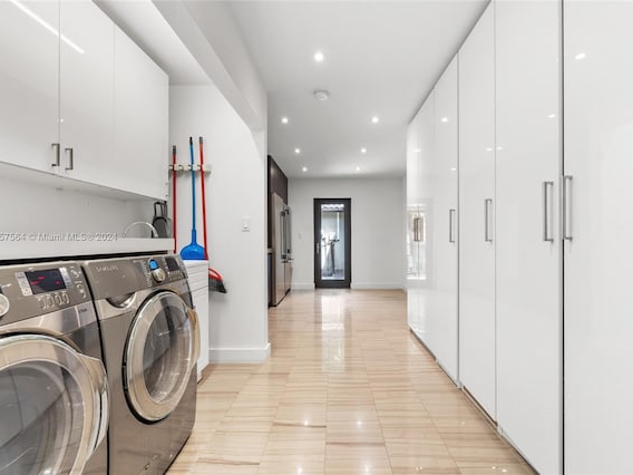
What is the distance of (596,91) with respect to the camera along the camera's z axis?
1050mm

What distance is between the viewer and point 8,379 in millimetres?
835

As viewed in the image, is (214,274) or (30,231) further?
(214,274)

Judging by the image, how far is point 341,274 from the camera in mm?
7753

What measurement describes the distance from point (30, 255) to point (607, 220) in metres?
1.82

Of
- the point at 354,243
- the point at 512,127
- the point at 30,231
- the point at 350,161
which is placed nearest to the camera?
the point at 512,127

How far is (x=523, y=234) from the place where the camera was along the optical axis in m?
1.47

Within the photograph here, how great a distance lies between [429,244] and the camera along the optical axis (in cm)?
301

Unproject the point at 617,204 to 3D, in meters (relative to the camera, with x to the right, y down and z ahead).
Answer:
(0.95, -0.10, 0.98)

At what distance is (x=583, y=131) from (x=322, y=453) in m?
1.85

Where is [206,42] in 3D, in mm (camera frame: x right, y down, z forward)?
(-567, -1011, 1717)

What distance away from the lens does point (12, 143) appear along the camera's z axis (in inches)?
58.8

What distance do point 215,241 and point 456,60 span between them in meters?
2.45

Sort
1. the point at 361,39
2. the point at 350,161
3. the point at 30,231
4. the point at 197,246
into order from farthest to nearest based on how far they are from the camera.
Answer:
the point at 350,161
the point at 197,246
the point at 361,39
the point at 30,231

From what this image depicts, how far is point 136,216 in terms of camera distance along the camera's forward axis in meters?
2.79

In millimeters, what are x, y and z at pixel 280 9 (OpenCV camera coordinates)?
(-218, -1397, 2003)

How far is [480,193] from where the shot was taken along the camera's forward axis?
192 centimetres

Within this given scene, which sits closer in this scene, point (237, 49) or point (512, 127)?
point (512, 127)

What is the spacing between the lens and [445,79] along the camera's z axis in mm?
2549

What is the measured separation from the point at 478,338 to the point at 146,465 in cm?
183

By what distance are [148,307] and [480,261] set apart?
5.87 feet

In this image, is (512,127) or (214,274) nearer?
(512,127)

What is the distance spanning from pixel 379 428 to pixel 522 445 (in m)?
0.74
